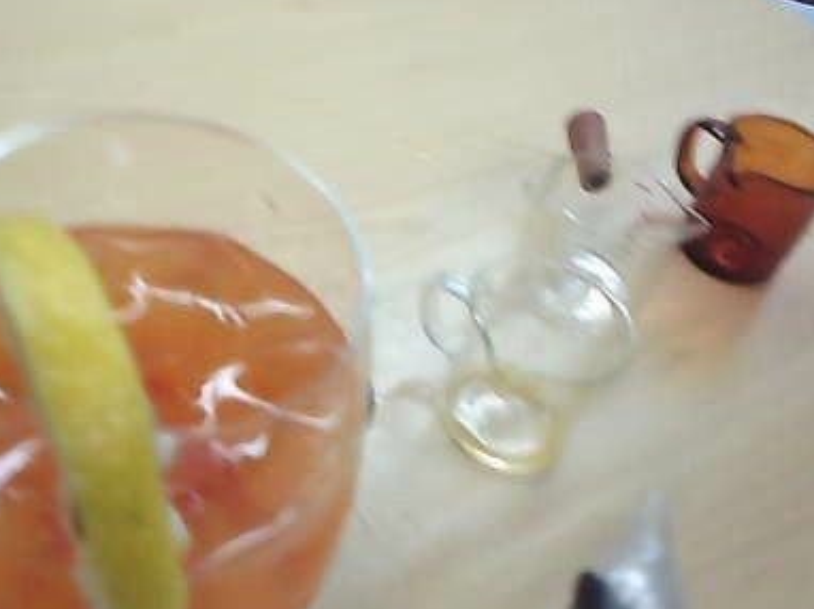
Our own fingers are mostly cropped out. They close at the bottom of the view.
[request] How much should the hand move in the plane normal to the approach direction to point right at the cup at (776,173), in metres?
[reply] It's 0.226m right and 0.116m down.
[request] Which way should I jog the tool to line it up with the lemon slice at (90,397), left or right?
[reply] Easy: left.
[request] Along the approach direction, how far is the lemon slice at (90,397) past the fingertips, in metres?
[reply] 0.013m more.
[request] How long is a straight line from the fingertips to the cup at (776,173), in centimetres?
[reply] 41.9cm in a straight line.
